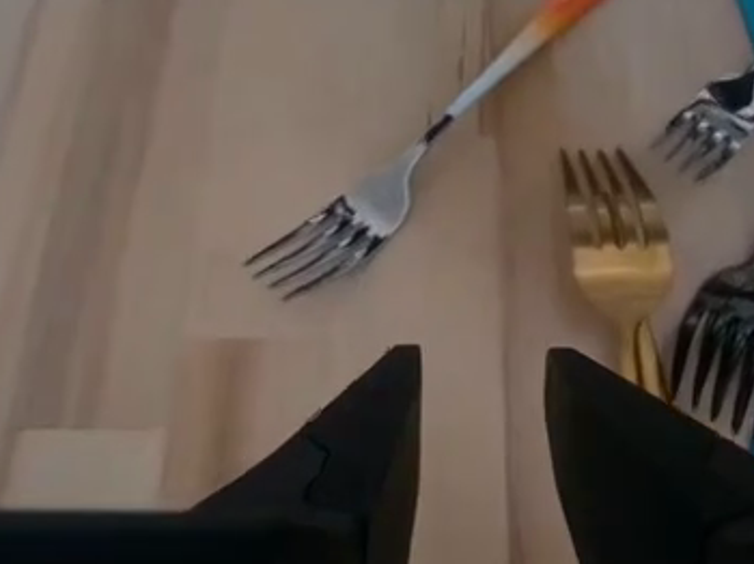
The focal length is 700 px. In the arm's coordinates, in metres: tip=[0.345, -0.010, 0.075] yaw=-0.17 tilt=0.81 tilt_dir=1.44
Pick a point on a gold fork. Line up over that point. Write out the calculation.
Gold fork: pixel (617, 257)
Going straight down, the gripper lands at: (481, 477)
Error right in the image ≈ 0.038 m
Error up in the image ≈ 0.053 m
Image right, in the arm's axes = (cos(yaw), sin(yaw)) = (cos(-0.17), sin(-0.17)) = (0.986, -0.169)
Image up, in the arm's axes = (-sin(yaw), cos(yaw)) = (0.169, 0.986)
Move = error right * image right + error up * image up = 0.038 * (0.986, -0.169) + 0.053 * (0.169, 0.986) = (0.046, 0.046) m
Goal = tip + move = (0.345, -0.010) + (0.046, 0.046) = (0.391, 0.036) m
Distance to move = sqrt(0.046^2 + 0.046^2) = 0.065 m
Already lined up (within 0.02 m)? 0.065 >= 0.02, so no
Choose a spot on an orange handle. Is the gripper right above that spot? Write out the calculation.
Orange handle: pixel (447, 125)
Going straight down, the gripper lands at: (481, 477)
Error right in the image ≈ -0.007 m
Error up in the image ≈ 0.107 m
Image right, in the arm's axes = (cos(yaw), sin(yaw)) = (cos(-0.17), sin(-0.17)) = (0.986, -0.169)
Image up, in the arm's axes = (-sin(yaw), cos(yaw)) = (0.169, 0.986)
Move = error right * image right + error up * image up = -0.007 * (0.986, -0.169) + 0.107 * (0.169, 0.986) = (0.011, 0.107) m
Goal = tip + move = (0.345, -0.010) + (0.011, 0.107) = (0.356, 0.097) m
Distance to move = sqrt(0.011^2 + 0.107^2) = 0.108 m
Lined up (within 0.02 m)? 0.108 >= 0.02, so no
